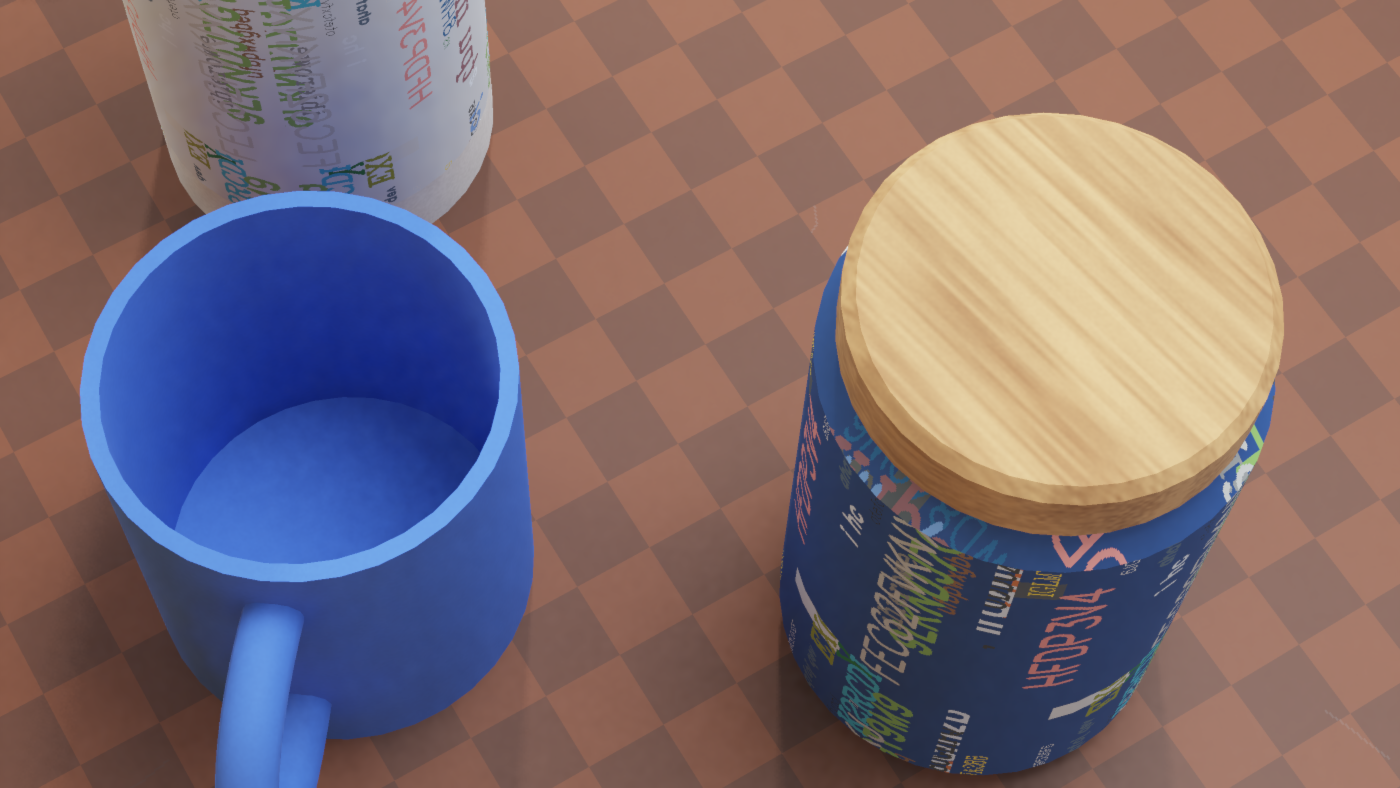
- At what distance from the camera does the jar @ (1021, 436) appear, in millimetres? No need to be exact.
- 363mm.
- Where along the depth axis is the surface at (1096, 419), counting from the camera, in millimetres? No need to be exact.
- 364mm or so.
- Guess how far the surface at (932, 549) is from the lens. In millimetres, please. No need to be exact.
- Roughly 381mm from the viewpoint.
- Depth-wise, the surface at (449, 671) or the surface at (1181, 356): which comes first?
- The nearer one is the surface at (1181, 356).
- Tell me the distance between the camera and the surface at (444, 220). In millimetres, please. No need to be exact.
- Approximately 516mm.
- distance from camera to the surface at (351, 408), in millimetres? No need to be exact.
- The surface at (351, 408) sits about 493mm away.
